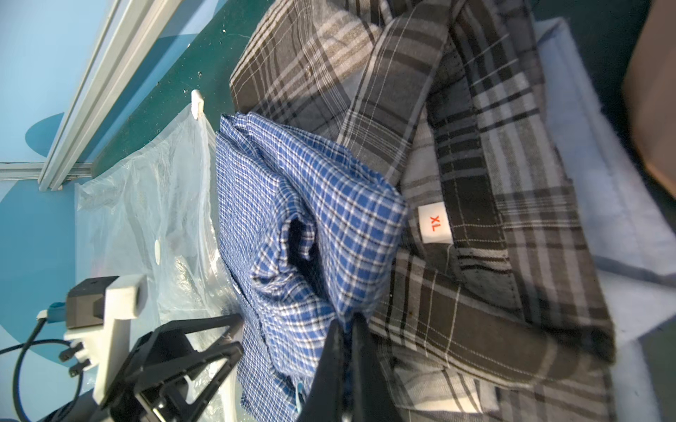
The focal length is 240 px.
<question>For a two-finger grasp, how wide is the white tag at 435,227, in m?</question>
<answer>around 0.015 meters</answer>
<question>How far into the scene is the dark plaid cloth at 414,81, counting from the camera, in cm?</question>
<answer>around 12.7 centimeters</answer>
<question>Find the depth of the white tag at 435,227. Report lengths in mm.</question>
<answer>around 135 millimeters</answer>
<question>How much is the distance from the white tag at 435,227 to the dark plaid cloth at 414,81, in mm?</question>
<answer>around 76 millimeters</answer>
